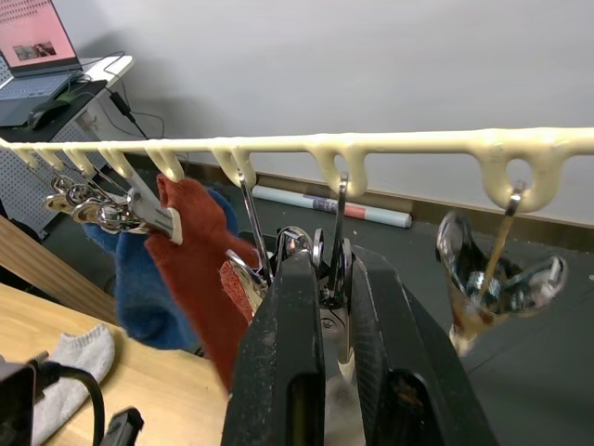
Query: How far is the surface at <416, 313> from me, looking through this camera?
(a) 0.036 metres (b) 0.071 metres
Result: (b) 0.071 metres
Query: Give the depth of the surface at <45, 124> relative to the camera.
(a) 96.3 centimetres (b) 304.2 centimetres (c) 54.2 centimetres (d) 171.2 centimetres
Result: (a) 96.3 centimetres
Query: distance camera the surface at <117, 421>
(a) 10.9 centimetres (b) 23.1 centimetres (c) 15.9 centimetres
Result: (c) 15.9 centimetres
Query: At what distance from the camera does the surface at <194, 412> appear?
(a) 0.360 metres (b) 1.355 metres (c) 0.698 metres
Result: (a) 0.360 metres
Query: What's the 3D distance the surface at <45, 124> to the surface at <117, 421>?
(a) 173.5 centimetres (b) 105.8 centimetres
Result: (b) 105.8 centimetres
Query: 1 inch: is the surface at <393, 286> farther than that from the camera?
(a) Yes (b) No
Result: (a) Yes
